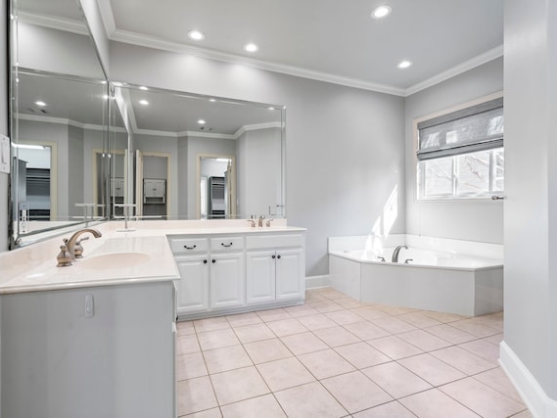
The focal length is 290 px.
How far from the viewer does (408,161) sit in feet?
14.2

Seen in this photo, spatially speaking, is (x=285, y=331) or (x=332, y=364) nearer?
(x=332, y=364)

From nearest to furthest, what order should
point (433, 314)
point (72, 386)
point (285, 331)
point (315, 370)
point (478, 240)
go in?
point (72, 386), point (315, 370), point (285, 331), point (433, 314), point (478, 240)

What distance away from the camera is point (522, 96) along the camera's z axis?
5.80ft

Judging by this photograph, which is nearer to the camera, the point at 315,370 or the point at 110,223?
the point at 315,370

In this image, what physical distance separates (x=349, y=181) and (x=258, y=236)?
1712mm

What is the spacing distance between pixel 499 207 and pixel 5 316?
161 inches

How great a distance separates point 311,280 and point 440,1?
307cm

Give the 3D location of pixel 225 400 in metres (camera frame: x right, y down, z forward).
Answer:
(-0.30, 1.06, 1.58)

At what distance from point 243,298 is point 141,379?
1791 millimetres

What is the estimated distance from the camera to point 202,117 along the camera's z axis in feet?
10.2

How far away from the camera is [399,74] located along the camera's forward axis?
12.6 ft

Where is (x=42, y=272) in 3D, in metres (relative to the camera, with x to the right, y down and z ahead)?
(-0.96, 0.26, 1.12)

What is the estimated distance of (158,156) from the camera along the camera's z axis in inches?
115

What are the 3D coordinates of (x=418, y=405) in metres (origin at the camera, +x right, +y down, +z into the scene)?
(0.75, 1.06, 1.58)

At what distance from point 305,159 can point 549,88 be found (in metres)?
2.39

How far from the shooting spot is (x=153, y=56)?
2897 mm

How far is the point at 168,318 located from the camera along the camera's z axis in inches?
44.2

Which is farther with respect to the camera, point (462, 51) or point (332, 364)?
point (462, 51)

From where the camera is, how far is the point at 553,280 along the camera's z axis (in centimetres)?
147

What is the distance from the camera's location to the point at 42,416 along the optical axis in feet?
3.14

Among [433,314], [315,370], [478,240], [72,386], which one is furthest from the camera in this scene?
[478,240]

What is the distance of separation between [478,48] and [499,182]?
148 centimetres
